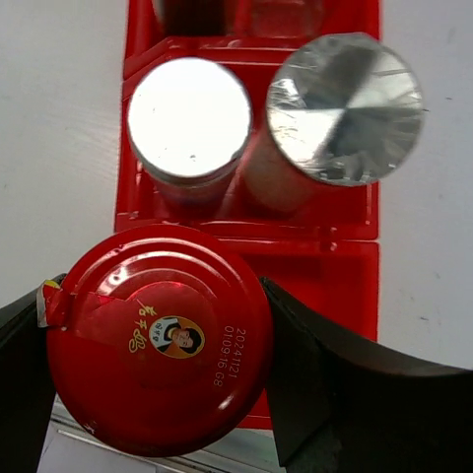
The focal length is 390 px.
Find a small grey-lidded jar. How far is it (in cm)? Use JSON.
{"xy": [190, 112], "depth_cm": 17.6}
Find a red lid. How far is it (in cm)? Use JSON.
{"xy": [159, 339], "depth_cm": 10.2}
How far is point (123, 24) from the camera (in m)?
0.34
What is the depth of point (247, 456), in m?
0.31
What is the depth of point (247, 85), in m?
0.27
